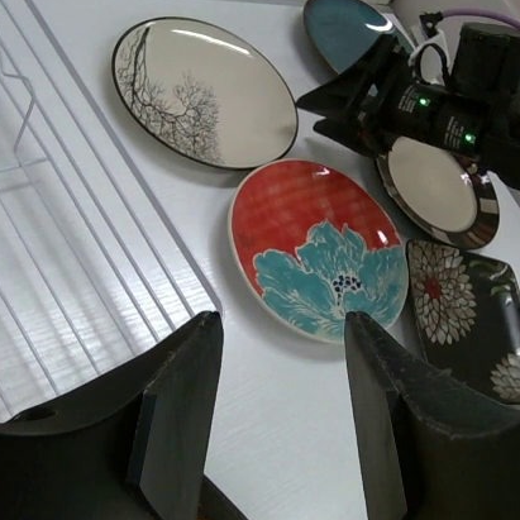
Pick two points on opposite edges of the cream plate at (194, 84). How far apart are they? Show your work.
Actual span: about 21.2 cm
Edge pixels: (122, 37), (288, 148)
Apparent span = sqrt((288 - 122)^2 + (148 - 37)^2) = 200 px
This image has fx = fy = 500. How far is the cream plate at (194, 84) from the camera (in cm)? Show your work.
Distance = focal length * actual span / apparent span = 500 * 21.2 / 200 = 53.0 cm
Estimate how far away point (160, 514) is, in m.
0.09
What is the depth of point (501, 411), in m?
0.07
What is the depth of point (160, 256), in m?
0.45
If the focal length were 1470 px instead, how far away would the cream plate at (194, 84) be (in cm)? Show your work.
Distance = focal length * actual span / apparent span = 1470 * 21.2 / 200 = 155.8 cm
